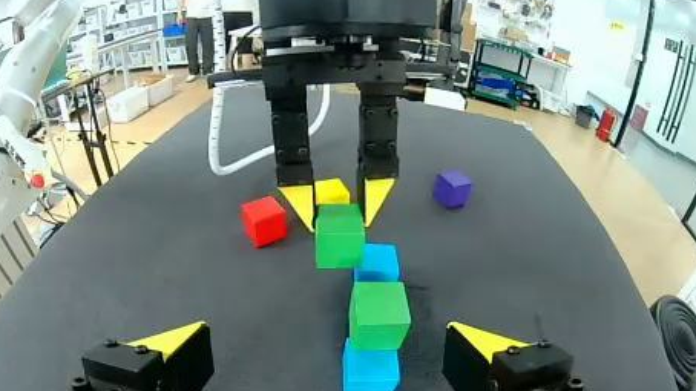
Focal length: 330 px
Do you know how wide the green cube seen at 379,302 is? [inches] That'd be about 1.3 in.
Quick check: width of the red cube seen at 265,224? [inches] Probably around 1.4 in.
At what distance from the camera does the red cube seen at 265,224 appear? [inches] It's roughly 10.8 in from the lens.
